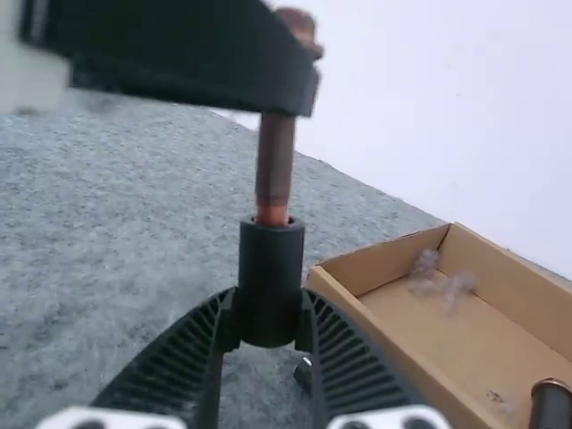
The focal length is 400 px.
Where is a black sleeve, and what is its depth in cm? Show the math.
Position in the image: (269, 269)
Edges: (237, 280), (300, 283)
Size in the image = √((300 - 237)² + (283 - 280)²) = 63 px
Real size ≈ 1.9 cm
Distance = focal length · real size / size in the image = 400 · 1.9 / 63 = 12.1 cm
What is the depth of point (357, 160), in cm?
48.1
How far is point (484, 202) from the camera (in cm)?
41.3
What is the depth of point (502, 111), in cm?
38.2
